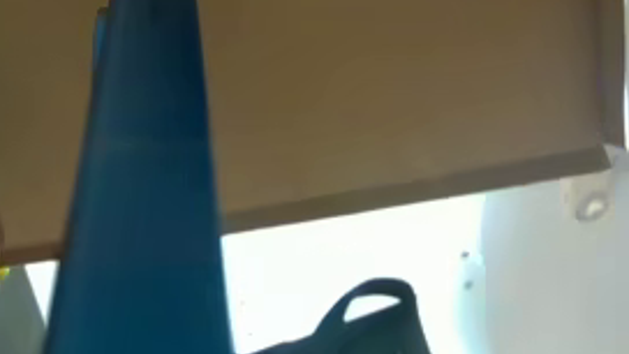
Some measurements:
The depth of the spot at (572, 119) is 97.6 cm.
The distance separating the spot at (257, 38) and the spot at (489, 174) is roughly 33.6 cm.
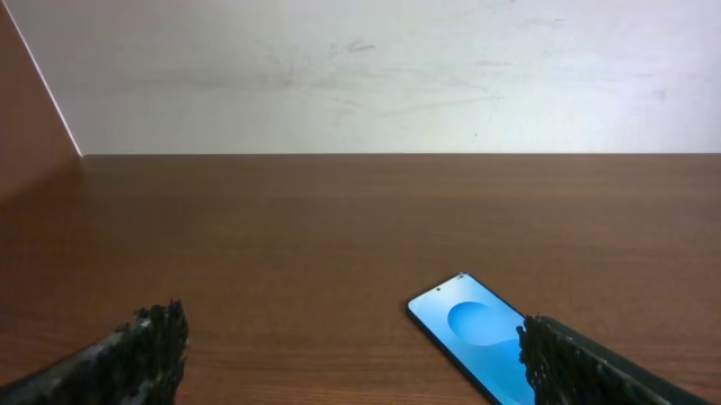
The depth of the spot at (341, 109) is 59.4 cm.
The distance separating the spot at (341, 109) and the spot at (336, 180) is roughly 12.8 cm.
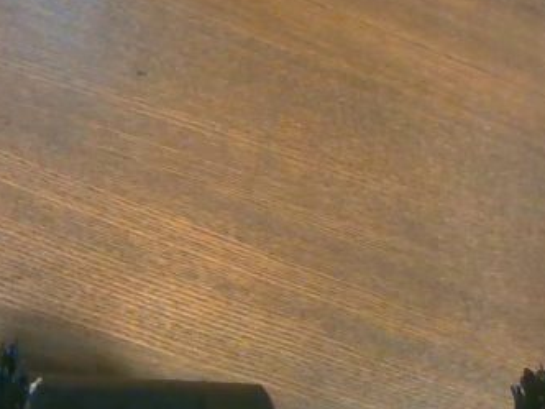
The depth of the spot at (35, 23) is 29.0 cm.
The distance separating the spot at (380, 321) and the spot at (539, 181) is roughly 14.4 cm.
